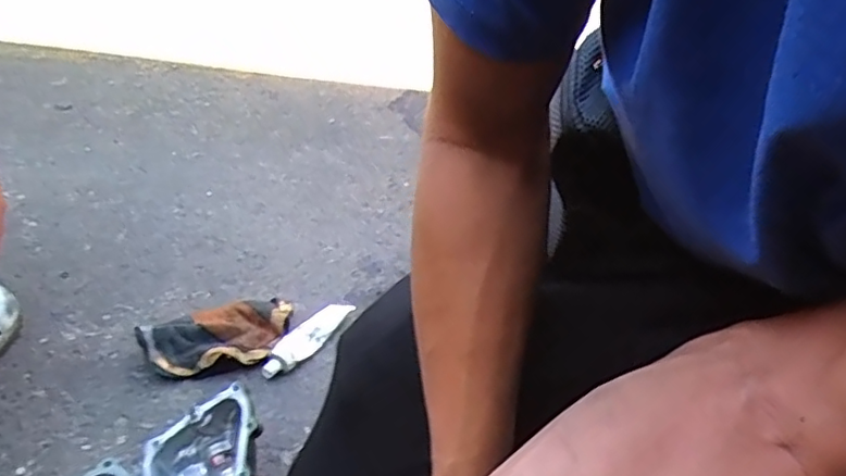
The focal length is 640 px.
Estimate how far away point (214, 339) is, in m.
0.742
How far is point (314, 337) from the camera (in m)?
0.772
